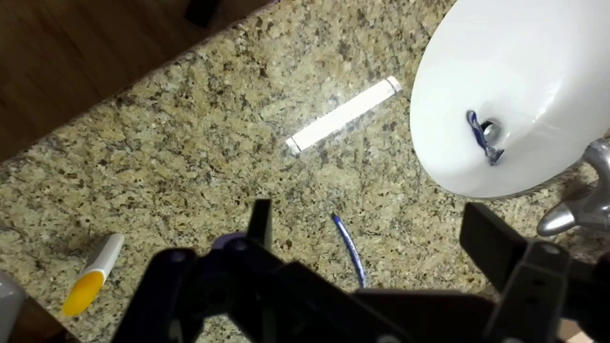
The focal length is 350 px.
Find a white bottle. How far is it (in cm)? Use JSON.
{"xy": [106, 254], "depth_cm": 37.9}
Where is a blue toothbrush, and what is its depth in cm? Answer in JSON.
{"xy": [352, 250], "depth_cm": 51.5}
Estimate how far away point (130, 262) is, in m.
0.450
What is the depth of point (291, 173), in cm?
46.4
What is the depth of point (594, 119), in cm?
53.7
